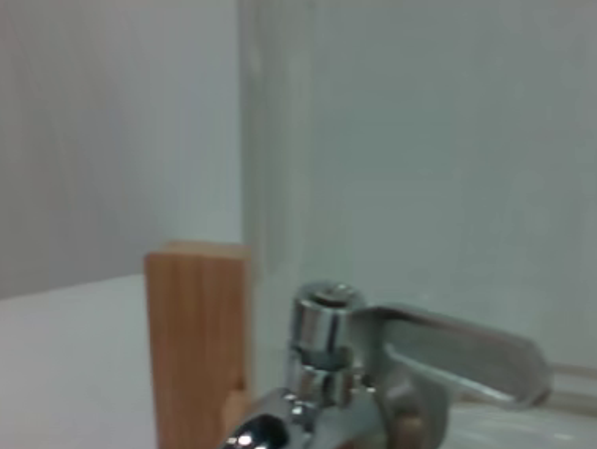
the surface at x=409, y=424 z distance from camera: 8 inches
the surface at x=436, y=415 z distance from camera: 8 inches
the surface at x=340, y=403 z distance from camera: 7 inches
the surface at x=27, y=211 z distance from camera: 33 inches
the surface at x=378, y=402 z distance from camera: 8 inches
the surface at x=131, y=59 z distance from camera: 27 inches
